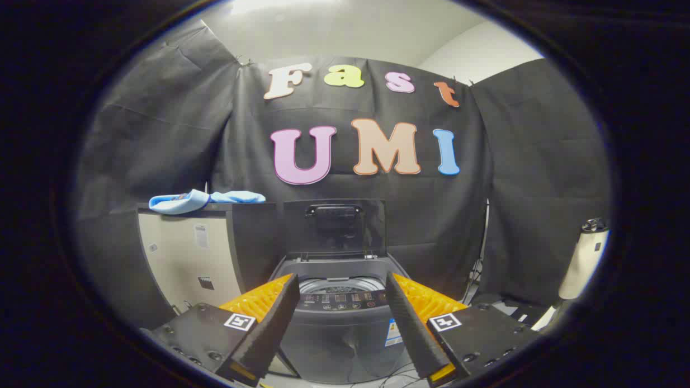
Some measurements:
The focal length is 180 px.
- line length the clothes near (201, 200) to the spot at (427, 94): 1196 mm
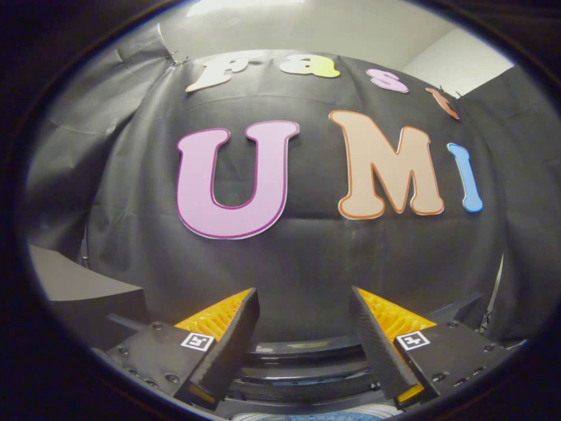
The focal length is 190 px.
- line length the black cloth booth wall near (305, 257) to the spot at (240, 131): 352 mm
